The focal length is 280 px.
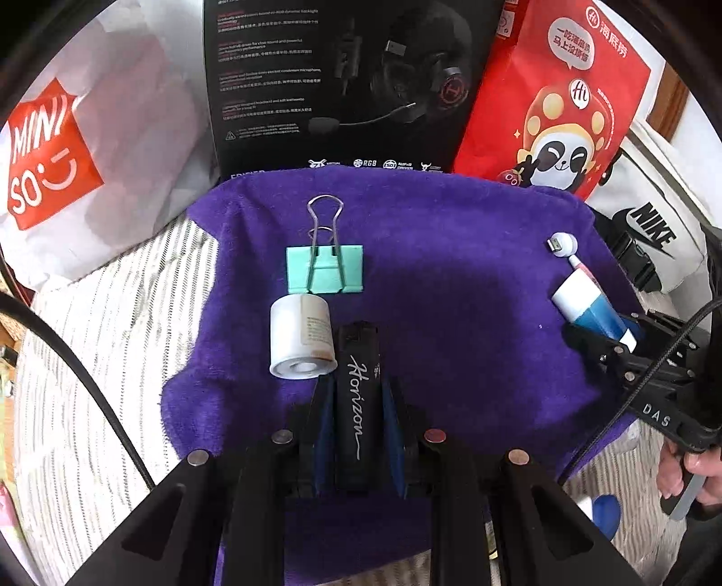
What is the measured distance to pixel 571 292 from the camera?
0.152 m

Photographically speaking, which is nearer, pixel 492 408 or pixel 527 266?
pixel 492 408

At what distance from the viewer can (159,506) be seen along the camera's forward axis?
0.144 ft

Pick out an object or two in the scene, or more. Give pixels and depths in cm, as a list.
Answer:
- blue-and-white Vaseline tube (582,302): 14.5 cm
- black tube marked Horizon (356,397): 11.4 cm
- small white jar (302,336): 11.2 cm
- mint binder clip (325,267): 14.7 cm

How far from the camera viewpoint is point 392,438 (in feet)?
0.280

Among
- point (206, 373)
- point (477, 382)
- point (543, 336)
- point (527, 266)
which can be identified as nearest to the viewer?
point (206, 373)

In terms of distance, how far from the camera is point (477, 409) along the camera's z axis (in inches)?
5.13

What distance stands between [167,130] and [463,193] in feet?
0.727

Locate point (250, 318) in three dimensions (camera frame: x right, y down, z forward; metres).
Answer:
(-0.049, 0.003, 0.121)

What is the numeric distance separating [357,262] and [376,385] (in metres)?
0.068

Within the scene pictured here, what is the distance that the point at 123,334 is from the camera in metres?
0.130

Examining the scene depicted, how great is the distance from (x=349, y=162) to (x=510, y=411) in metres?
0.214

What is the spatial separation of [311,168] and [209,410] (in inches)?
6.11

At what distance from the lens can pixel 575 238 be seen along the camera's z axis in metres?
0.214

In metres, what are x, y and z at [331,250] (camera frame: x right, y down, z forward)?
(-0.013, -0.033, 0.145)

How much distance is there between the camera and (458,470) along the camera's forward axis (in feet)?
0.203

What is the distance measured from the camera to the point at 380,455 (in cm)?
10.4

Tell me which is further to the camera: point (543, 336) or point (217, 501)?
point (543, 336)
